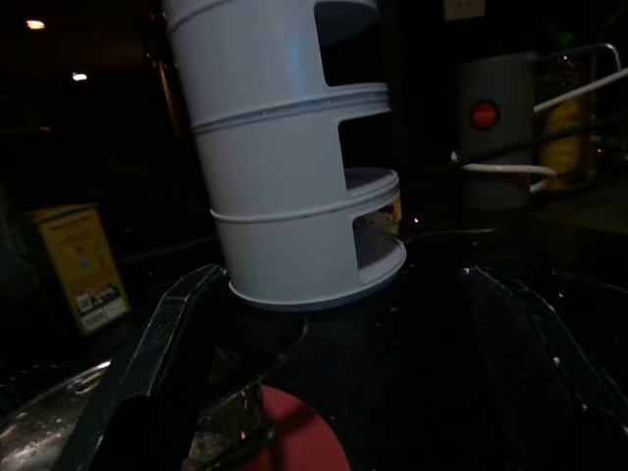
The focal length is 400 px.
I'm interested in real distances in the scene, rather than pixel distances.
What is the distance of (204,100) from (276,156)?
96 mm

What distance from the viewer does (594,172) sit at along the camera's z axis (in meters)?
0.752

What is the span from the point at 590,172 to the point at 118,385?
87.9 cm

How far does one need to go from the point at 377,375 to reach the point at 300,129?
236mm

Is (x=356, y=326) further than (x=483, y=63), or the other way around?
(x=483, y=63)

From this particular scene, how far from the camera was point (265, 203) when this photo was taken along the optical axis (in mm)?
413

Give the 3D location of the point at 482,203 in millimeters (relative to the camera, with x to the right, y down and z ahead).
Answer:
(280, -46, 679)

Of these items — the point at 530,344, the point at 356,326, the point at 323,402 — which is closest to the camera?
the point at 530,344

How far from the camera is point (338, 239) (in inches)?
16.68

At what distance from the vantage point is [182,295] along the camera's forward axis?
8.1 cm

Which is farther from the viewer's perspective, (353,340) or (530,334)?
(353,340)

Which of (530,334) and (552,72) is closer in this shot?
(530,334)

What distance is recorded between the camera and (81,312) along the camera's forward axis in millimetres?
460

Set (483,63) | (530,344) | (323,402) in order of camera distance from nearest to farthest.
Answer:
(530,344), (323,402), (483,63)

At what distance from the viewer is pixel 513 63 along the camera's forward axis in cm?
60.1

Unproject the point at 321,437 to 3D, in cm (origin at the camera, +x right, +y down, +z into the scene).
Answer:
(0.2, 12.6, 24.2)

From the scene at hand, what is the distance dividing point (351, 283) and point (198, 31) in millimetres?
295

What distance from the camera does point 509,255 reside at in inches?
19.58

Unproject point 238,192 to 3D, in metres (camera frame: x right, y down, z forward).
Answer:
(-0.082, -0.040, 0.421)

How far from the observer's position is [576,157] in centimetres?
71.9

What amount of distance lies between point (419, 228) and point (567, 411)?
60.9cm

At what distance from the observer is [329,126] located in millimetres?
400

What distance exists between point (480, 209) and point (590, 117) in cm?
26.0
